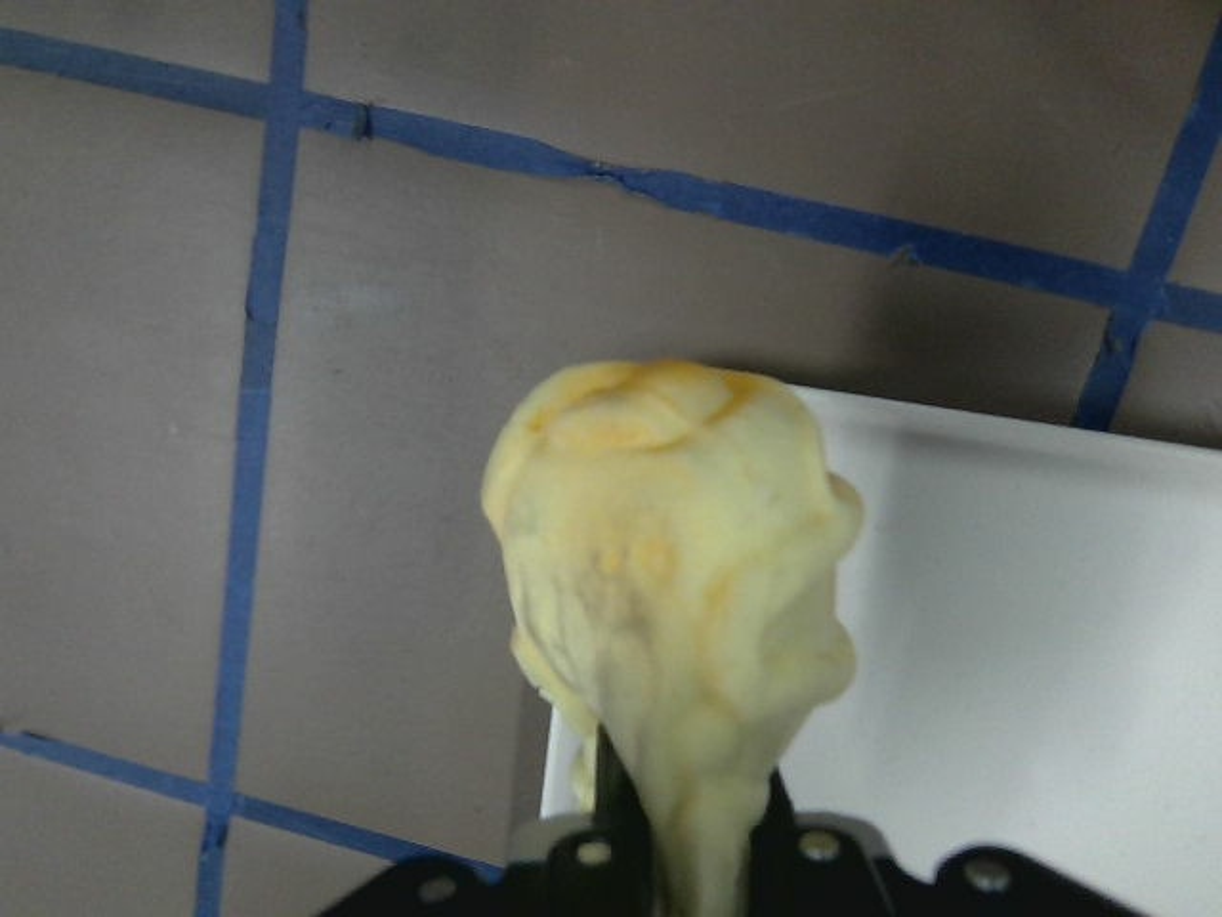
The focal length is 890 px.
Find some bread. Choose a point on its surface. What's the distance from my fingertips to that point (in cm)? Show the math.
Where the fingertips would meet: at (680, 778), depth ≈ 16.0 cm
Bread: at (659, 575), depth ≈ 14.4 cm
Ahead = object depth − fingertip depth = 14.4 − 16.0 = -1.6 cm
Right of the fingertips ≈ -0.4 cm
Down from the fingertips ≈ -3.9 cm
Distance = √(ahead² + right² + down²) = √((-1.6)² + (-0.4)² + (-3.9)²) = 4.2 cm
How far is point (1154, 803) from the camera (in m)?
0.267
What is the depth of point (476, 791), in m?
0.300
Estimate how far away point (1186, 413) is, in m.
0.238
